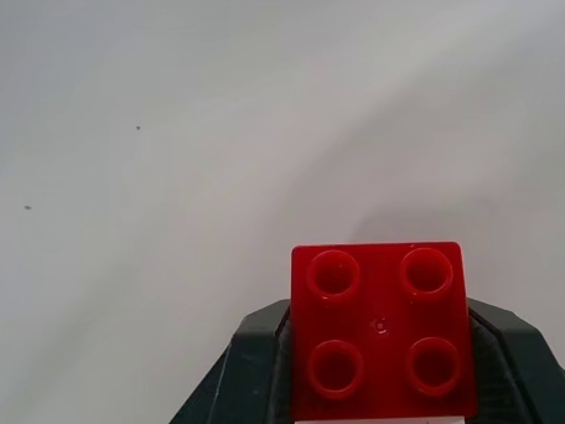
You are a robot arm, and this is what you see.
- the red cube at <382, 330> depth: 8.4 centimetres
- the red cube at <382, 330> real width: 3.0 centimetres
